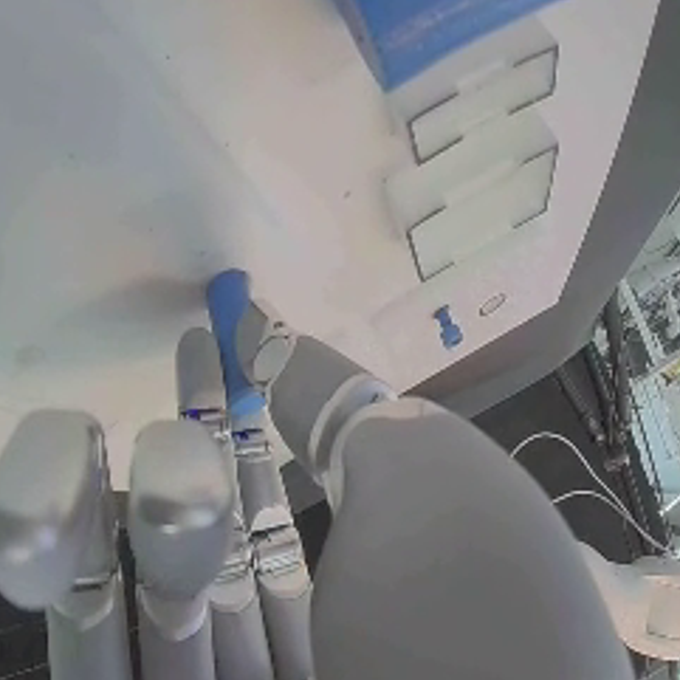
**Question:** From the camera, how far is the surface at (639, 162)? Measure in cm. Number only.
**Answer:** 20

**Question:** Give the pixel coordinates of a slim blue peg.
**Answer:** (227, 325)

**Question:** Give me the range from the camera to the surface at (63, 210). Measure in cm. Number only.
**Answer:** 9

